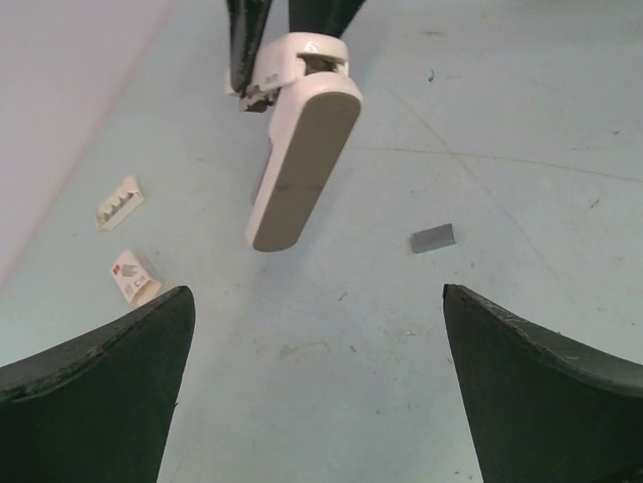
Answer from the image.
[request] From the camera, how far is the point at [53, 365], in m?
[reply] Around 0.080 m.
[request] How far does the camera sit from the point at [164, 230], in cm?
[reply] Around 42.8 cm.
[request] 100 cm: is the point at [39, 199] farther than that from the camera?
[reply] No.
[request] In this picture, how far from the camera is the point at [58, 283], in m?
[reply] Around 0.485 m.
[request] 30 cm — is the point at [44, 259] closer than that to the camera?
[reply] No.
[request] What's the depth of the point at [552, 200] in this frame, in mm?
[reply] Around 257 mm.
